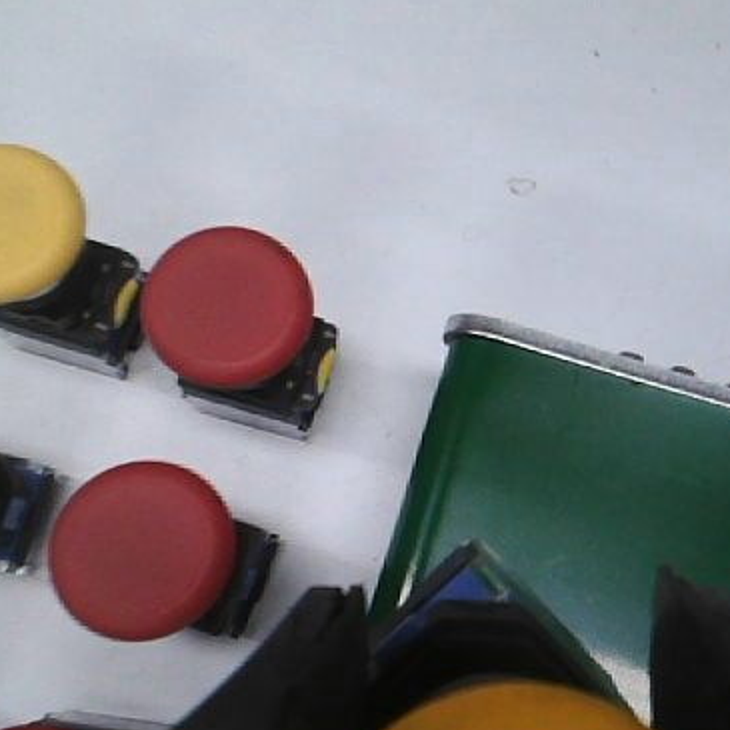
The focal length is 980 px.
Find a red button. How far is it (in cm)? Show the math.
Location: (227, 307)
Edge pixels: (170, 365), (287, 248)
Span in pixels = sqrt((287 - 170)^2 + (365 - 248)^2) = 165 px
Physical span: about 3.8 cm
Depth = focal length * physical span / span in pixels = 980 * 3.8 / 165 = 22.6 cm
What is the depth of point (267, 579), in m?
0.276
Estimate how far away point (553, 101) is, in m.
0.329
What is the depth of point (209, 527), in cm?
21.2
